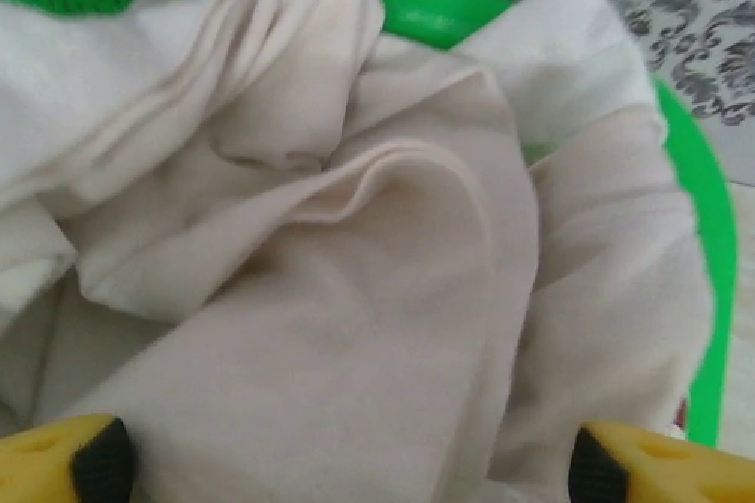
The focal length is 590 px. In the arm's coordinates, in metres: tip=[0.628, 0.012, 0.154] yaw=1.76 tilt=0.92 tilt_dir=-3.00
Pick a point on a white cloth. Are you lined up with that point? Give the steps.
White cloth: pixel (310, 373)
Spot straight below the gripper: (350, 447)
Gap right in the picture ≈ -0.006 m
Gap up in the picture ≈ 0.010 m
Picture right, in the arm's axes = (cos(yaw), sin(yaw)) = (cos(1.76), sin(1.76)) = (-0.188, 0.982)
Picture up, in the arm's axes = (-sin(yaw), cos(yaw)) = (-0.982, -0.188)
Move = gap right * picture right + gap up * picture up = -0.006 * (-0.188, 0.982) + 0.010 * (-0.982, -0.188) = (-0.009, -0.008) m
New position = tip + move = (0.628, 0.012) + (-0.009, -0.008) = (0.619, 0.004) m
Distance to move = sqrt((-0.009)^2 + (-0.008)^2) = 0.012 m
Lined up (within 0.02 m)? 0.012 < 0.02, so yes
